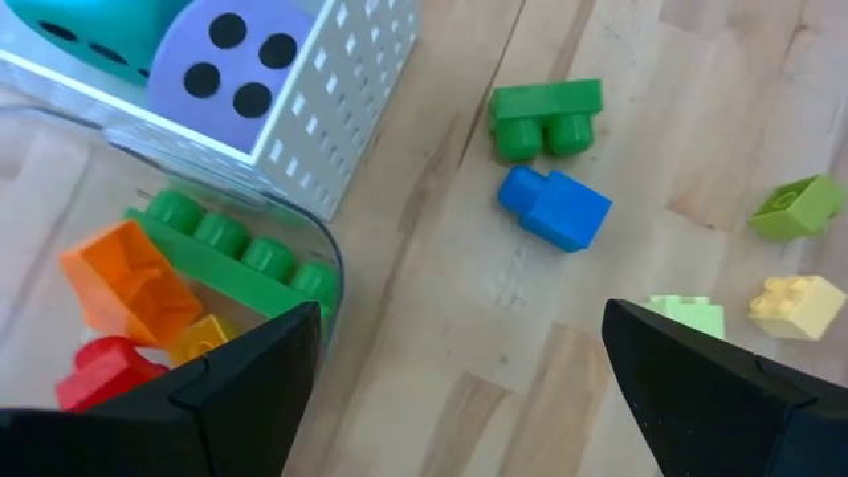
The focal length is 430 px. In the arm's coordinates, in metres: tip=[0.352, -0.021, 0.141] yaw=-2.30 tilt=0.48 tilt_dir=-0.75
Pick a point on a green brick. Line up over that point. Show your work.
Green brick: pixel (546, 117)
Going straight down, the gripper lands at: (442, 307)
Gap right in the image ≈ 0.060 m
Gap up in the image ≈ 0.110 m
Image right, in the arm's axes = (cos(yaw), sin(yaw)) = (cos(-2.30), sin(-2.30)) = (-0.666, -0.746)
Image up, in the arm's axes = (-sin(yaw), cos(yaw)) = (0.746, -0.666)
Move = gap right × image right + gap up × image up = 0.060 × (-0.666, -0.746) + 0.110 × (0.746, -0.666) = (0.042, -0.118) m
New position = tip + move = (0.352, -0.021) + (0.042, -0.118) = (0.394, -0.139) m
Distance to move = √(0.042² + (-0.118)²) = 0.125 m
Lined up before the move (within 0.02 m)? 0.125 ≥ 0.02, so no
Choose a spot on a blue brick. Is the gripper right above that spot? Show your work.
Blue brick: pixel (555, 210)
Going straight down, the gripper lands at: (442, 307)
Gap right in the image ≈ 0.062 m
Gap up in the image ≈ 0.054 m
Image right, in the arm's axes = (cos(yaw), sin(yaw)) = (cos(-2.30), sin(-2.30)) = (-0.666, -0.746)
Image up, in the arm's axes = (-sin(yaw), cos(yaw)) = (0.746, -0.666)
Move = gap right × image right + gap up × image up = 0.062 × (-0.666, -0.746) + 0.054 × (0.746, -0.666) = (-0.001, -0.082) m
New position = tip + move = (0.352, -0.021) + (-0.001, -0.082) = (0.351, -0.103) m
Distance to move = √((-0.001)² + (-0.082)²) = 0.082 m
Lined up (within 0.02 m)? 0.082 ≥ 0.02, so no
